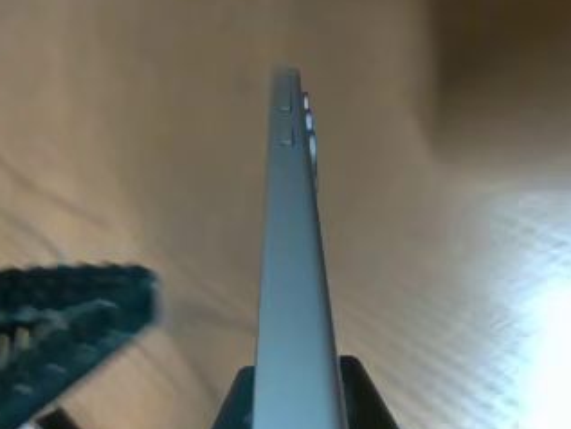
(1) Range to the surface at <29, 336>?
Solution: Approximately 12.6 centimeters.
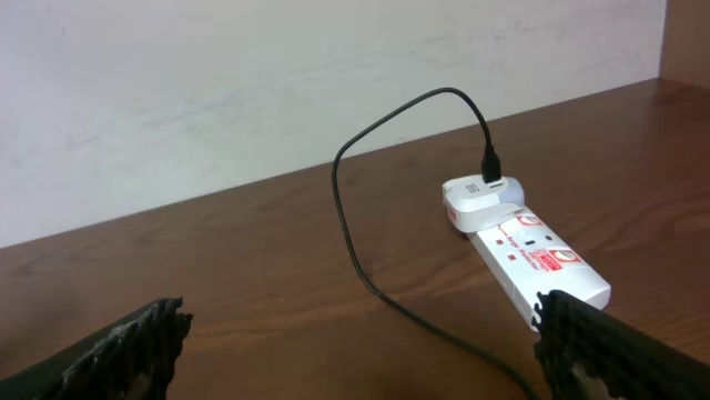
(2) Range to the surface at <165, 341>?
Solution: Approximately 8.9 centimeters.
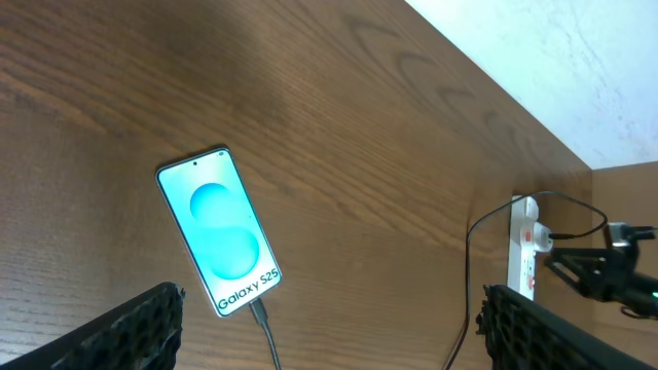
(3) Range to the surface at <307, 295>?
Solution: Approximately 36.4 centimeters.
